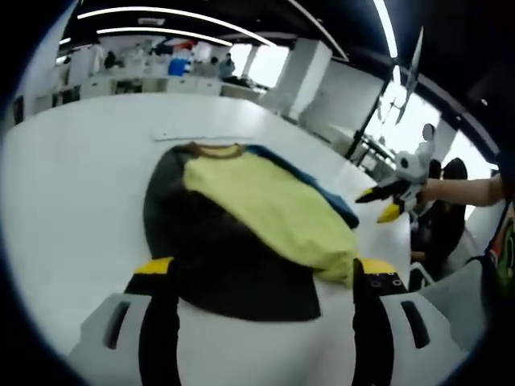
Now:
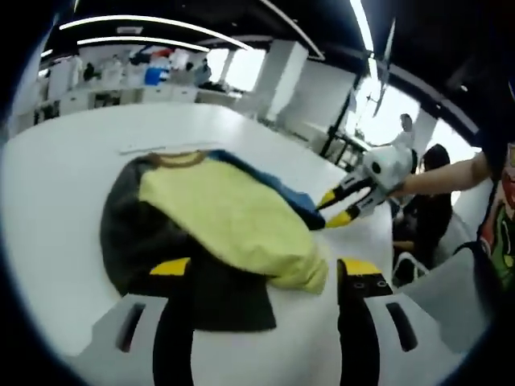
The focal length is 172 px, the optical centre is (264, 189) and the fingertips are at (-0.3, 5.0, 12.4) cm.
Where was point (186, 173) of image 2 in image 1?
[230, 165]
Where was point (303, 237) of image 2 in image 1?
[346, 234]
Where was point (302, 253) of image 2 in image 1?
[348, 249]
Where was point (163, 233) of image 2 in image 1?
[218, 224]
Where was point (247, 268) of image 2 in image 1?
[298, 261]
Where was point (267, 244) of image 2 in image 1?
[316, 238]
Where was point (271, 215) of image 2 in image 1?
[315, 212]
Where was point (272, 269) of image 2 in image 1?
[320, 263]
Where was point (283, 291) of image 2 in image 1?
[326, 284]
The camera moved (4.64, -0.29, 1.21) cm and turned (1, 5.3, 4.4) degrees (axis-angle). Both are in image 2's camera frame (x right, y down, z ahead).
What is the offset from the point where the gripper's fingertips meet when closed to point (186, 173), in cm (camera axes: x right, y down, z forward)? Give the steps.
Same point in image 1: (230, 165)
Lens distortion: too large to triangulate
Depth by eye ≈ 30.0 cm
Right of the camera ≈ -14.7 cm
Down from the camera ≈ -3.1 cm
From the fingertips = (right, down, depth) − fingertips = (-14.7, -3.1, 30.0) − (-0.3, 5.0, 12.4) = (-14.4, -8.1, 17.6) cm
Between the fingers? no
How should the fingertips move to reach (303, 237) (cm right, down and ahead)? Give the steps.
Same point in image 1: (346, 234)
Lens distortion: too large to triangulate
Depth by eye ≈ 20.4 cm
Right of the camera ≈ 4.9 cm
Down from the camera ≈ 6.0 cm
From the fingertips = (right, down, depth) − fingertips = (4.9, 6.0, 20.4) − (-0.3, 5.0, 12.4) = (5.2, 1.0, 8.0) cm
Between the fingers? no
